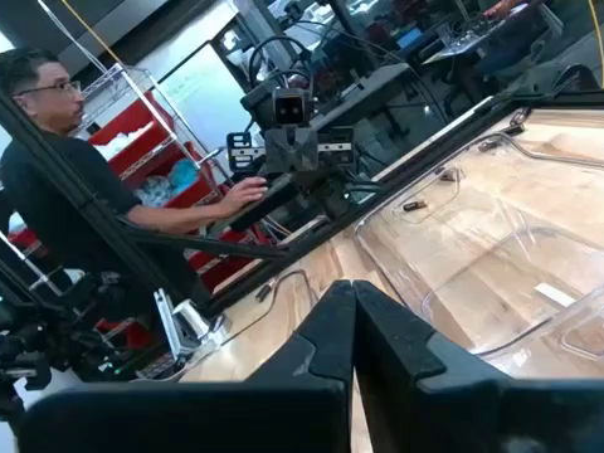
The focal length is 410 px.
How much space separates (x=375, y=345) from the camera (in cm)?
7.8

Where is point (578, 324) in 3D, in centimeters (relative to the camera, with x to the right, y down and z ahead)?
(19.9, 7.0, 28.5)

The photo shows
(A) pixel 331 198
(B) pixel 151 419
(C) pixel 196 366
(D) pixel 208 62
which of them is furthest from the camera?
(D) pixel 208 62

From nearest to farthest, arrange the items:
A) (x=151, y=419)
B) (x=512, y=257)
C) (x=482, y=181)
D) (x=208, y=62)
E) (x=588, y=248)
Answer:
(x=151, y=419)
(x=588, y=248)
(x=512, y=257)
(x=482, y=181)
(x=208, y=62)

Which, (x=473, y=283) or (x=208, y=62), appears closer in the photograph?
(x=473, y=283)

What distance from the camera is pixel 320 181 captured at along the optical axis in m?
0.742

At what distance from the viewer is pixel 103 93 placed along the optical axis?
2.401 metres

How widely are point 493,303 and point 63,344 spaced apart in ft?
2.627

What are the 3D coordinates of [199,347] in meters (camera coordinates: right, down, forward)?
(-0.178, 0.211, 0.717)

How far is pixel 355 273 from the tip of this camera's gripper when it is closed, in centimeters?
47.5

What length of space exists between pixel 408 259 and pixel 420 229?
0.219ft

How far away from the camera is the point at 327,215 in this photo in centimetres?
78.6

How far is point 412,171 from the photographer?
2.453 ft

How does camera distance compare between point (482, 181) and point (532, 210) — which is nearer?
point (532, 210)

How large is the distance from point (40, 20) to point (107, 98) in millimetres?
863

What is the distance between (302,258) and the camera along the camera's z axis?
76.3 cm

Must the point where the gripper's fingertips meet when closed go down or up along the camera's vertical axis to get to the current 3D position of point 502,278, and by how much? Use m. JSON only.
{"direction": "down", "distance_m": 0.030}

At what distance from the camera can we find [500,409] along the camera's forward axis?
0.121ft

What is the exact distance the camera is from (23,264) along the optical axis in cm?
246.6

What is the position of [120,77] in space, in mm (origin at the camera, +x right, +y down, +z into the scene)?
(-1053, -865, 2406)

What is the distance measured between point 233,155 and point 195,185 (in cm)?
186.5

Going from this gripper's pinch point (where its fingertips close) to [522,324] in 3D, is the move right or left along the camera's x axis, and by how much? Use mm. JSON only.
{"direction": "right", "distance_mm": 161}

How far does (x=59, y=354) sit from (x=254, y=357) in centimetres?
50.0

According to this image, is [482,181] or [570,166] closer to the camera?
[570,166]

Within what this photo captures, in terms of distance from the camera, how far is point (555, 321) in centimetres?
29.9

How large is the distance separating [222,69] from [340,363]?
2813mm

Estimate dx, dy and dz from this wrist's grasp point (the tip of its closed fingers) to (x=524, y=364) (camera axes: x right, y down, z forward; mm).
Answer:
(145, 80, 178)
